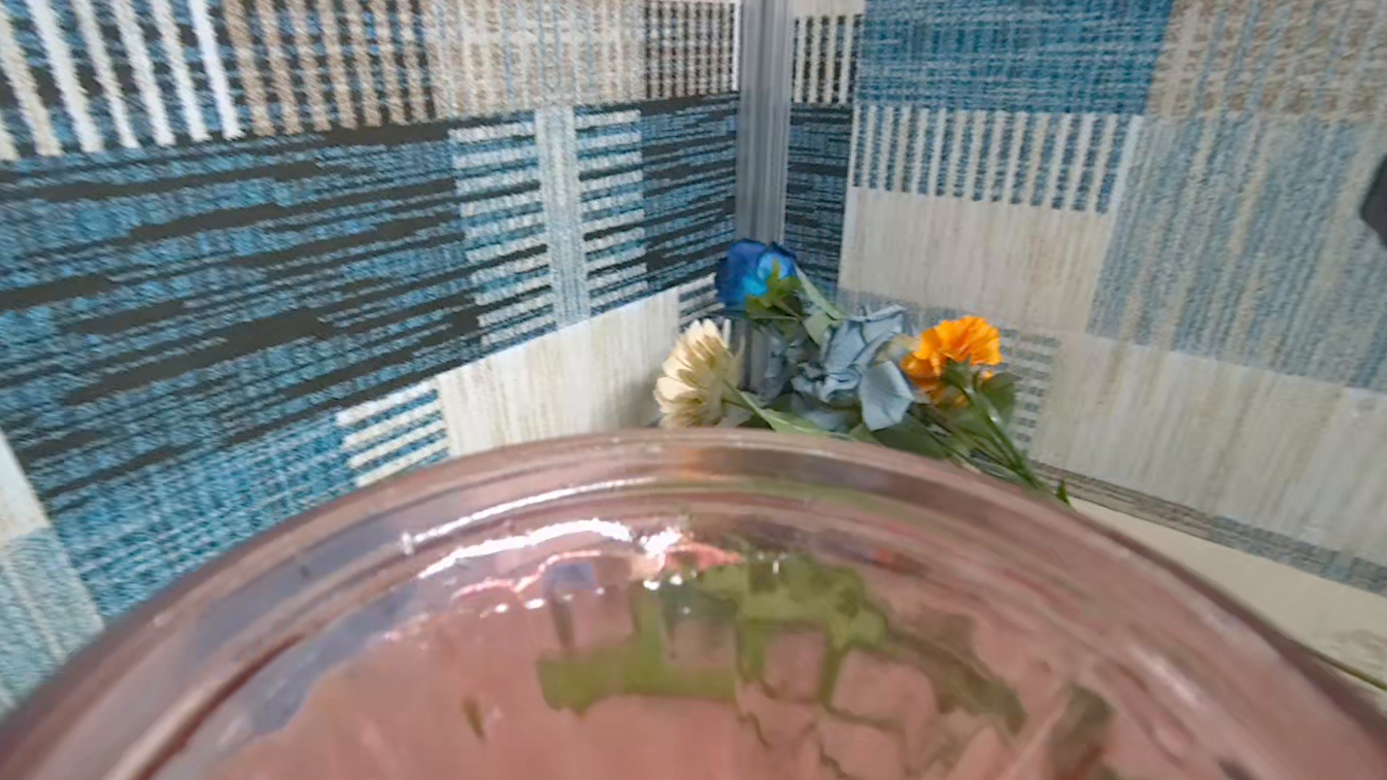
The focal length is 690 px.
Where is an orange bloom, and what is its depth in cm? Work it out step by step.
Location: (960, 341)
Edge pixels: (911, 380), (992, 327)
Apparent size = sqrt((992 - 911)^2 + (380 - 327)^2) = 97 px
Physical size ≈ 6.4 cm
Distance from the camera = focal length * physical size / apparent size = 690 * 6.4 / 97 = 45.5 cm
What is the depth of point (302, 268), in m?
0.385
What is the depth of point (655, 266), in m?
0.602
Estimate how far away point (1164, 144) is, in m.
0.466
